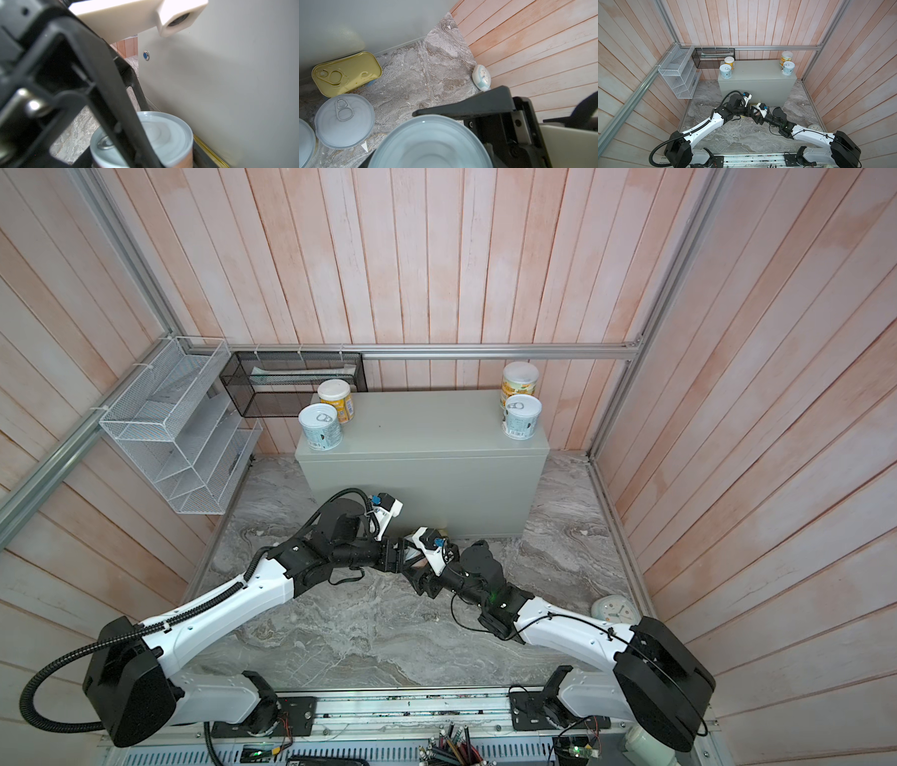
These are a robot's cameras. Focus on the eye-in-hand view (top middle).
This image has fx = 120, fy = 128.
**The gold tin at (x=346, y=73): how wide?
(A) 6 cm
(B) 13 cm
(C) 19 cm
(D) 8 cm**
A

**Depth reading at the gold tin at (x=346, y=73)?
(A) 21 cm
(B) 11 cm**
A

